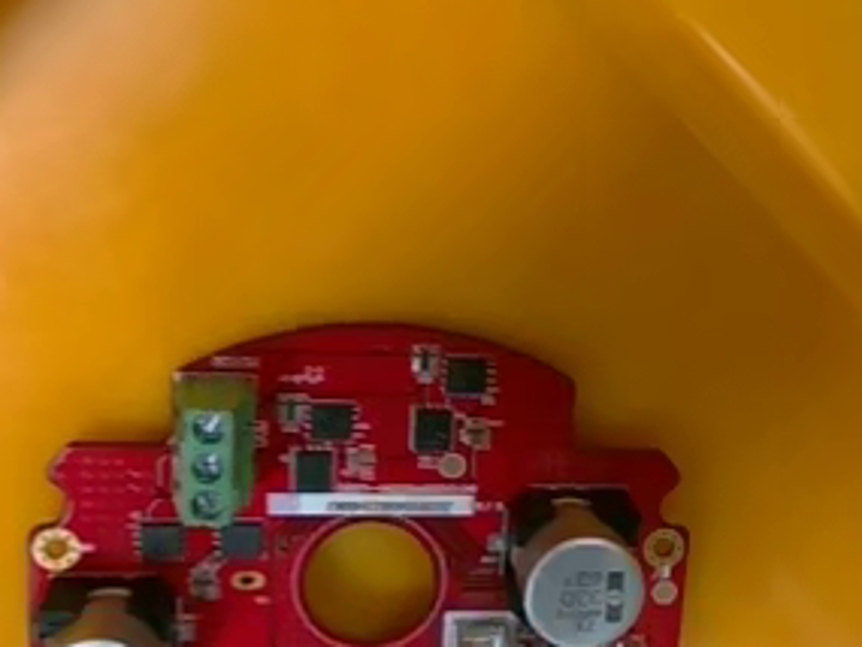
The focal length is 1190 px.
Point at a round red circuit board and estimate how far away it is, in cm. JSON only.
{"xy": [358, 618], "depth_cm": 16.8}
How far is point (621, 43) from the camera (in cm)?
14.7
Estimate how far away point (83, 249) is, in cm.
15.0
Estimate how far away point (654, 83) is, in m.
0.15
